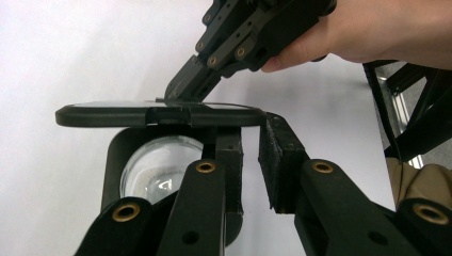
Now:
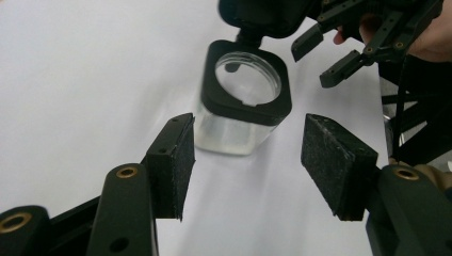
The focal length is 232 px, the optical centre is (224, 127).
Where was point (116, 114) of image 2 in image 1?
[26, 234]
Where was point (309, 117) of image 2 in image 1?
on the gripper
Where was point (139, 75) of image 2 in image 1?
[55, 162]
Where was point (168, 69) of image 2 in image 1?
[96, 142]
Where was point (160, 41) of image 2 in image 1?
[81, 100]
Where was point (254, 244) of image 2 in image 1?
out of view
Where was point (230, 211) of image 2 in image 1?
out of view
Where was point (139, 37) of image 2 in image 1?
[52, 103]
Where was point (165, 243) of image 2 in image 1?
out of view
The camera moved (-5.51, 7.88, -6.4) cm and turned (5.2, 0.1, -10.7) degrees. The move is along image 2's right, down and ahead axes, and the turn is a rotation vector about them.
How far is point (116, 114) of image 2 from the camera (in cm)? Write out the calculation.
Same point in image 1: (26, 234)
Lens distortion: small
Corrected for the turn = (26, 234) rotated by (-5.2, -0.1, 10.7) degrees = (-2, 220)
Parallax in x = -2 − 116 = -118 px
Pixels from centre = -2 − 224 = -226 px
Depth = (focal length × move right − pixels from centre × move ahead) / parallax = (232 × (-5.51) − (-226) × (-6.4)) / (-118) = (-1278.32 − 1446.4) / (-118) = -2724.72 / (-118) = 23.1 cm
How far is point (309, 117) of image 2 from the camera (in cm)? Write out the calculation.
Same point in image 1: it moves with the camera, so can't triangulate
Depth by eye ≈ 9.9 cm
